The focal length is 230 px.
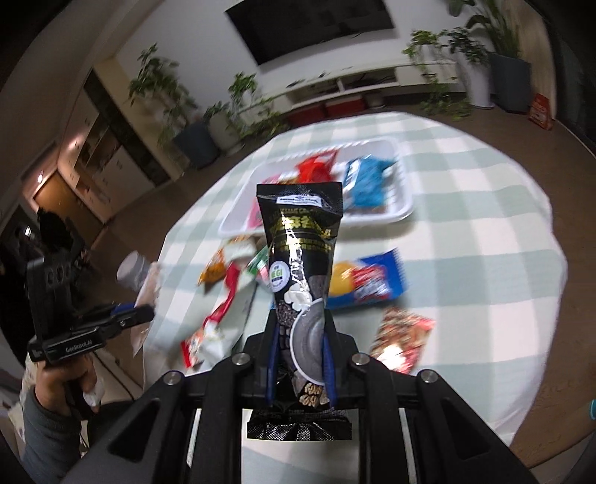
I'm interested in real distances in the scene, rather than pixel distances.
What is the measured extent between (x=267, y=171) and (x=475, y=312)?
15.75 inches

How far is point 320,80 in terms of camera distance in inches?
55.90

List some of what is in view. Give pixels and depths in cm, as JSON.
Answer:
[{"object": "tall black snack packet", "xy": [302, 261], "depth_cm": 10.6}]

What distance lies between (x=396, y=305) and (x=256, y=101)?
2123 mm

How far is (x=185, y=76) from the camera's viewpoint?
5.141 ft

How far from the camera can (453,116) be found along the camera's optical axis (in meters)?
1.141

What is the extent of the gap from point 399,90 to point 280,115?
3.539ft

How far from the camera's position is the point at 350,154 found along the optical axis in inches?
13.63

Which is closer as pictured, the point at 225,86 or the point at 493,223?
the point at 493,223

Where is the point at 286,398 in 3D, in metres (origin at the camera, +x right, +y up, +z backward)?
(-0.005, -0.062, -0.087)

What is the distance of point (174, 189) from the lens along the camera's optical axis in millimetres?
2287

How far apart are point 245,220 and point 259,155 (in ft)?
0.836

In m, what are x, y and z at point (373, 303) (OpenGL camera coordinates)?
(0.069, -0.042, -0.201)

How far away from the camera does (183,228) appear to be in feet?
1.511

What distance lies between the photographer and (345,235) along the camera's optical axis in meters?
0.264

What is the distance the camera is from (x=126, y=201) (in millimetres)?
2901

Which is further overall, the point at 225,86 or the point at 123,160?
the point at 123,160

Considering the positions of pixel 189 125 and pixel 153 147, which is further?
pixel 153 147
